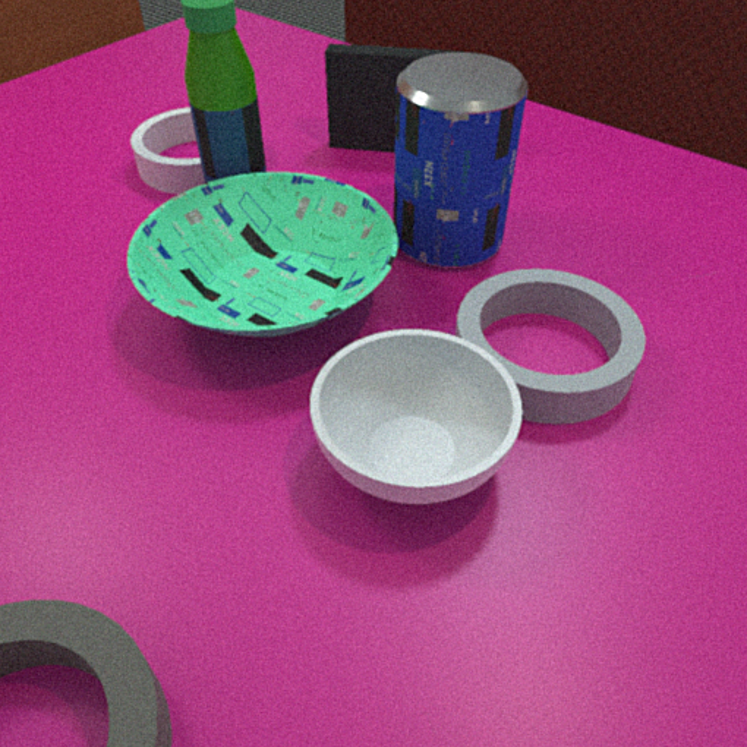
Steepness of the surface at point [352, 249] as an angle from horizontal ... 44°
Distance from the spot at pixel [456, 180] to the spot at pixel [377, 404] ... 14 cm
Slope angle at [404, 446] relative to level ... 0°
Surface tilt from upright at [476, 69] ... 90°
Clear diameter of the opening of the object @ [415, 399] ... 9 cm
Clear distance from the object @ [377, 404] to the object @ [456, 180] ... 10 cm
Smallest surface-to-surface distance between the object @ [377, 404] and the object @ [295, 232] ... 2 cm
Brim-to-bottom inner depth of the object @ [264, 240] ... 3 cm
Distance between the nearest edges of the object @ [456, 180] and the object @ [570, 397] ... 4 cm
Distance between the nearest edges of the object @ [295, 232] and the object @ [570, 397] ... 4 cm
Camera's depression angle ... 46°
